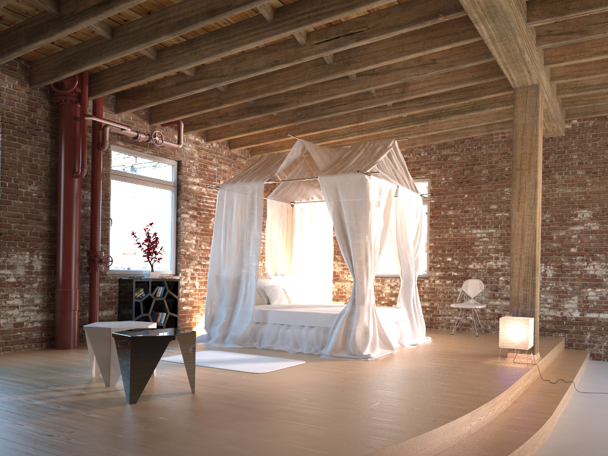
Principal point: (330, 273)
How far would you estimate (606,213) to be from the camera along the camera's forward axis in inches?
310

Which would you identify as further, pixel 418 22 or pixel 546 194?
pixel 546 194

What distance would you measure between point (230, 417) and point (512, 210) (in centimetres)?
412

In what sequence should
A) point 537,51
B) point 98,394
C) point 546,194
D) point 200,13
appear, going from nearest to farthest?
point 98,394 < point 200,13 < point 537,51 < point 546,194

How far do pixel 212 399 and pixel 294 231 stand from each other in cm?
501

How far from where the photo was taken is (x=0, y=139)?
5.88 m

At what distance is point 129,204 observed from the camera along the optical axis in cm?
747

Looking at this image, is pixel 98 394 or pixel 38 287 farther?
pixel 38 287

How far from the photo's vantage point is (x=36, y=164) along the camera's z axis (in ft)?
20.4

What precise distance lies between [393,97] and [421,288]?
358 centimetres

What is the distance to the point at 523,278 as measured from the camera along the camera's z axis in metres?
5.95

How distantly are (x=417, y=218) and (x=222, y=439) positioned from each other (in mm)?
5044

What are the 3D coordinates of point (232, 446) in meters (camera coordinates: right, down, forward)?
(-0.53, 0.95, 2.88)

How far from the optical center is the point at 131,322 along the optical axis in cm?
478

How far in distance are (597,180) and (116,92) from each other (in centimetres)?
709

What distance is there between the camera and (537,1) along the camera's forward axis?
5012 mm

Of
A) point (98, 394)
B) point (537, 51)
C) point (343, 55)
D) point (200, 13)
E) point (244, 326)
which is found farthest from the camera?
point (244, 326)

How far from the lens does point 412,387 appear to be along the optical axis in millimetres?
4439

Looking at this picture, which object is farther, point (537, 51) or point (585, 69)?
point (585, 69)

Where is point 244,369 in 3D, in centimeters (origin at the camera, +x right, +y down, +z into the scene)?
(-82, 94, 509)

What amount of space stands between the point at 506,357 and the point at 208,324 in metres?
3.79

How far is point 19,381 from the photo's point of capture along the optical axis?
445 centimetres

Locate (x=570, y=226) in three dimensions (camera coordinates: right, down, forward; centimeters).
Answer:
(373, -73, 812)
